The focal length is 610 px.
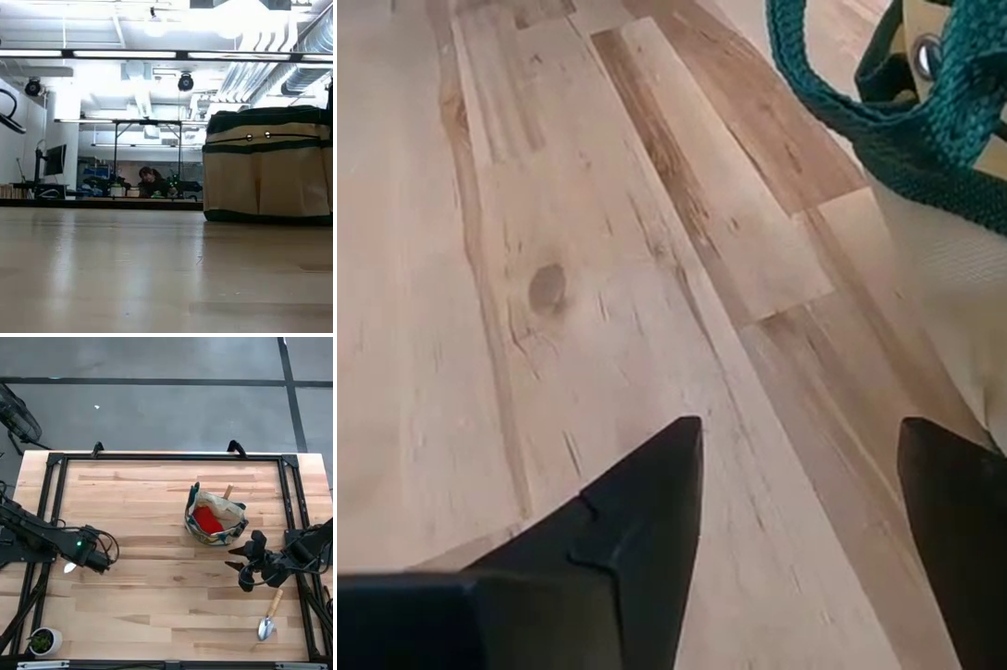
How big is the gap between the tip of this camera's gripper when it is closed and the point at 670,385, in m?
0.123

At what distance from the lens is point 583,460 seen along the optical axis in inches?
8.51

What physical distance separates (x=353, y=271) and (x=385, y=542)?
150 mm

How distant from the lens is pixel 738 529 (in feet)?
0.614

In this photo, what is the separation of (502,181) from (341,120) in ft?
0.502

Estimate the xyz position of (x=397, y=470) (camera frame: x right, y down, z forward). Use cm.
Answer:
(-9.8, 4.9, 23.3)

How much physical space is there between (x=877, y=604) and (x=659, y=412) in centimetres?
9.7

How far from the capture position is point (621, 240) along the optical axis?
0.926ft

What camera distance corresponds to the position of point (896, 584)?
0.165m

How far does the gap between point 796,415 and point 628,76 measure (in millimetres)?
257

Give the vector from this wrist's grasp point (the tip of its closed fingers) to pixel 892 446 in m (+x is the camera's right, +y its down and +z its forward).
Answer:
(0.047, 0.018, 0.084)

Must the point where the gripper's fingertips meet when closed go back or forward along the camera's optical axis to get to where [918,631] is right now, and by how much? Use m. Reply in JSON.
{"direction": "forward", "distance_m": 0.050}

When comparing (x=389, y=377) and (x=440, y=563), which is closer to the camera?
(x=440, y=563)

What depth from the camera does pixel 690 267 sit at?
0.262 m

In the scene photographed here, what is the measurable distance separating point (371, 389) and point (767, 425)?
6.40 inches

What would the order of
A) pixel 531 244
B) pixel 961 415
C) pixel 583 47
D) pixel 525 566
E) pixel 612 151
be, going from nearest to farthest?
pixel 525 566, pixel 961 415, pixel 531 244, pixel 612 151, pixel 583 47

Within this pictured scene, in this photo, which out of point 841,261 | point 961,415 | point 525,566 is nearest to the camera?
point 525,566

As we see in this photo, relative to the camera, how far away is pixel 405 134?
381 mm

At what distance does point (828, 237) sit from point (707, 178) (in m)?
0.075

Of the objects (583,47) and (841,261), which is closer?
(841,261)

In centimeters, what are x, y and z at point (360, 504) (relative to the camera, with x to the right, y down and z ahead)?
(-10.8, 5.9, 22.7)

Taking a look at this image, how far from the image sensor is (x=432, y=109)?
0.395 m

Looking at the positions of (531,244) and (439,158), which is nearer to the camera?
(531,244)

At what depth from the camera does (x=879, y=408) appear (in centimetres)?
20.0

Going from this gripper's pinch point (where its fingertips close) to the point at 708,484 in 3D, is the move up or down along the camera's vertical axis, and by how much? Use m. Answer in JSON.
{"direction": "down", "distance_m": 0.031}

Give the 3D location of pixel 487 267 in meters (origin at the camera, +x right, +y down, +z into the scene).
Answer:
(-0.083, -0.031, 0.291)

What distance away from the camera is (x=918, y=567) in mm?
166
